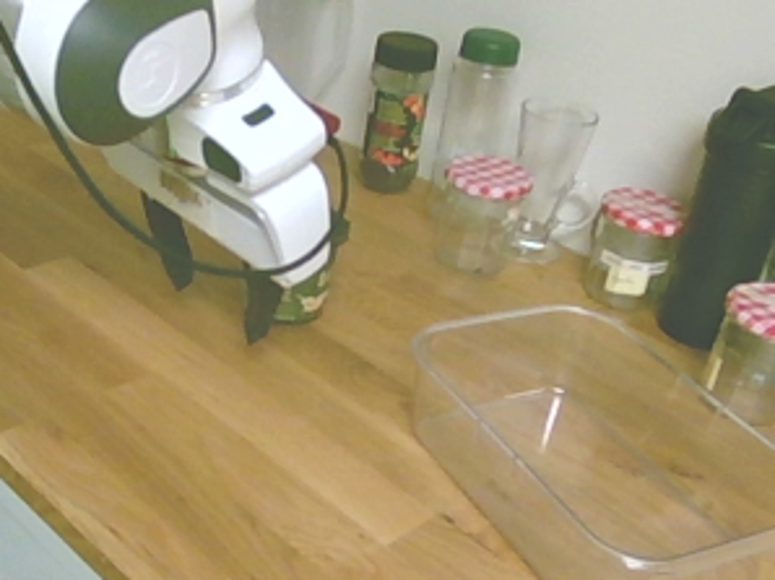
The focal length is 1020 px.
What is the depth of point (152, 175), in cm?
70.4
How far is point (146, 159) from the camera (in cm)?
69.7
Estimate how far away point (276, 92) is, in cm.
61.3
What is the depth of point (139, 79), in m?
0.505
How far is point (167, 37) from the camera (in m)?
0.505
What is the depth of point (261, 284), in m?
0.696
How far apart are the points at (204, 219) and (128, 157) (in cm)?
7.9
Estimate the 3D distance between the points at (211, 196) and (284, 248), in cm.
7.1
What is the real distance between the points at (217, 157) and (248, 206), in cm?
4.7
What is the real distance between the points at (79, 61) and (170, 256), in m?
0.290
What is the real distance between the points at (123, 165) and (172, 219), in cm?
5.2
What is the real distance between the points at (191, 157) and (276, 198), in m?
0.058
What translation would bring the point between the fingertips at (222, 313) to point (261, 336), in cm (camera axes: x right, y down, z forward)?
3.1, 2.1, -3.3
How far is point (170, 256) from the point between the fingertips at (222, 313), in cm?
5.9
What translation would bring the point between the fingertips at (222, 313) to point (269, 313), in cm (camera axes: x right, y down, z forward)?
3.7, 0.6, -5.1
